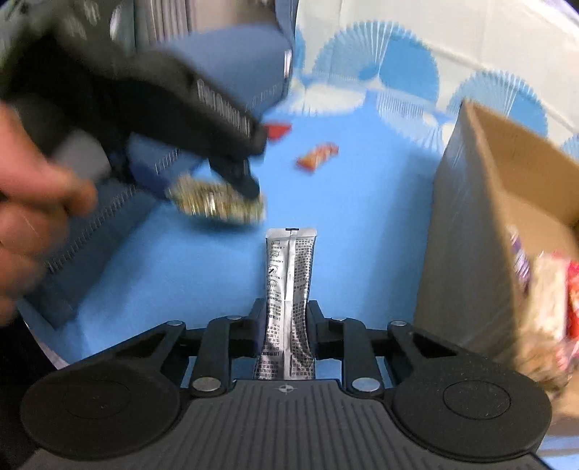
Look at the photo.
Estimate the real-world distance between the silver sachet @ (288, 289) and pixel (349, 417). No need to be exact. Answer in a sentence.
A string stretched from the silver sachet @ (288, 289) to pixel (349, 417) would measure 9 cm.
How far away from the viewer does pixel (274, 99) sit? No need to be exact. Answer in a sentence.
Pixel (274, 99) sits 49 cm from the camera.
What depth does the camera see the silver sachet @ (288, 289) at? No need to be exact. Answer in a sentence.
The silver sachet @ (288, 289) appears at a camera distance of 14 cm.
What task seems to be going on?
The gripper seems to be picking up small packets, perhaps to put them in the container on the right.
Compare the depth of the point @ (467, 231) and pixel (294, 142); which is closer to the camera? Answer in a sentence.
In this photo, of the point @ (467, 231) and pixel (294, 142), the one closer to the camera is the point @ (467, 231).
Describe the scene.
A dark gripper with two fingertips reaches over a blue patterned fabric, with a slim silver packet between its tips. An open-topped brown container with colourful items inside stands on the right. On the left, a blurry hand holds a dark device, and a few small items lie further back.
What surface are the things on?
They are on a blue fabric with a pale fan-like pattern towards the back.
